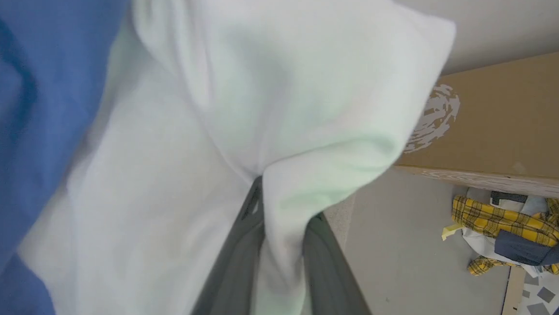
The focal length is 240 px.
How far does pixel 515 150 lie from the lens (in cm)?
43.8

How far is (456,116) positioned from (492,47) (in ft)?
0.563

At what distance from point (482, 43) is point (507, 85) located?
117 millimetres

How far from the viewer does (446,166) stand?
21.52 inches

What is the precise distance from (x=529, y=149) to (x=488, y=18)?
0.863ft

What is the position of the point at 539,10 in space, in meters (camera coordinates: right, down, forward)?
(0.466, -0.262, 0.390)

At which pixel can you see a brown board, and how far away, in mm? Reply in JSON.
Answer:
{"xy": [514, 120], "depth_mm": 446}

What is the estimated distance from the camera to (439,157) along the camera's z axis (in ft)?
1.849

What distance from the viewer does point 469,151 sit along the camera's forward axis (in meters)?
0.511

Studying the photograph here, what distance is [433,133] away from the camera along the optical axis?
58.7cm

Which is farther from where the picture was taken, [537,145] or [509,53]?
[509,53]

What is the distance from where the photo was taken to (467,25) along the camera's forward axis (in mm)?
475

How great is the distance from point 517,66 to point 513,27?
0.076 metres

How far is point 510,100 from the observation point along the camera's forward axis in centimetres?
45.8

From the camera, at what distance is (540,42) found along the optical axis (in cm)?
45.9

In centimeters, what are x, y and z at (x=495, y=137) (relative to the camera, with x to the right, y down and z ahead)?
(43.9, -4.1, 47.1)
